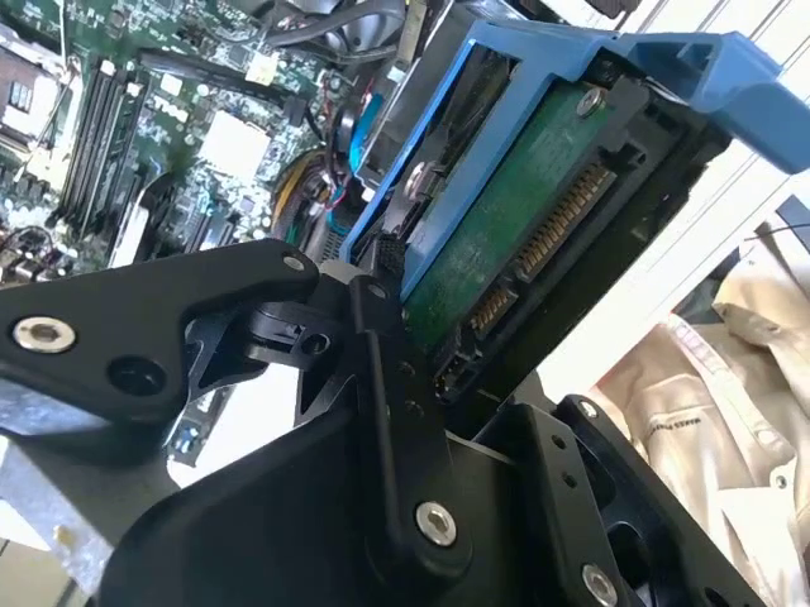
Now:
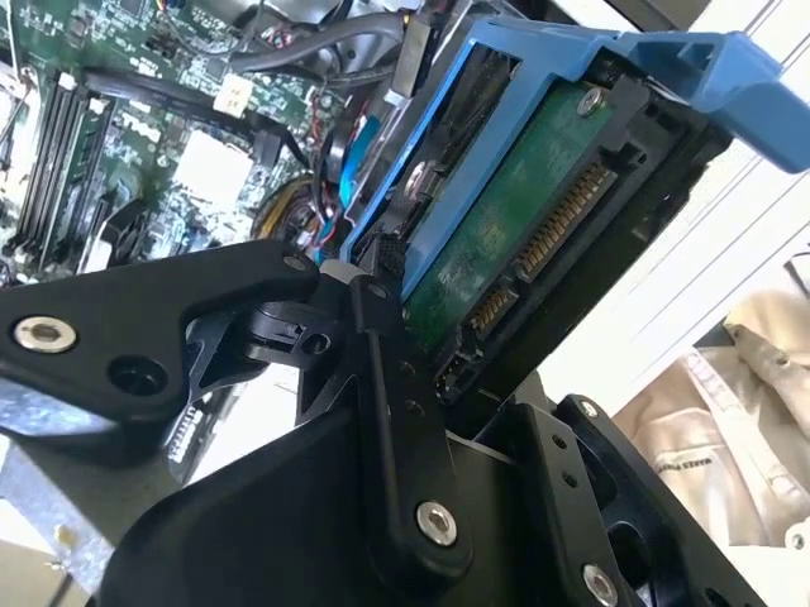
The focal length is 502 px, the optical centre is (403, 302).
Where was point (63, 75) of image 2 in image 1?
[105, 62]
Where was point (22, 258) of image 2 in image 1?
[64, 229]
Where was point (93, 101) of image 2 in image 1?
[130, 85]
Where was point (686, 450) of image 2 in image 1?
[677, 412]
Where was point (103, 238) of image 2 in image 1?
[141, 204]
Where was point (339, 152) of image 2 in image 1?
[349, 122]
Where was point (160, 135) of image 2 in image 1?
[187, 116]
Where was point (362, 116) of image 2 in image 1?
[368, 94]
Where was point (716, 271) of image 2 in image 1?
[692, 237]
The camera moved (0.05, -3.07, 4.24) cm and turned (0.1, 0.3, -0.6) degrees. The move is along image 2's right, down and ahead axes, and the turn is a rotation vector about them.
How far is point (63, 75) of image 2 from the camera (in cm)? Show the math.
In image 1: (105, 62)
Lens distortion: small
Corrected for the turn = (105, 62) rotated by (-0.1, -0.3, 0.6) degrees = (104, 59)
Disparity in x = 104 − 63 = 41 px
Pixels from centre = 104 − 403 = -299 px
Depth = (focal length × move right − pixels from centre × move ahead) ÷ disparity = (502 × 0.05 − (-299) × 4.24) ÷ 41 = (25.1 − (-1267.76)) ÷ 41 = 1292.86 ÷ 41 = 31.5 cm
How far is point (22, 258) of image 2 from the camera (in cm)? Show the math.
In image 1: (64, 229)
Lens distortion: small
Corrected for the turn = (64, 229) rotated by (-0.1, -0.3, 0.6) degrees = (61, 226)
Disparity in x = 61 − 22 = 39 px
Pixels from centre = 61 − 403 = -342 px
Depth = (focal length × move right − pixels from centre × move ahead) ÷ disparity = (502 × 0.05 − (-342) × 4.24) ÷ 39 = (25.1 − (-1450.08)) ÷ 39 = 1475.18 ÷ 39 = 37.8 cm
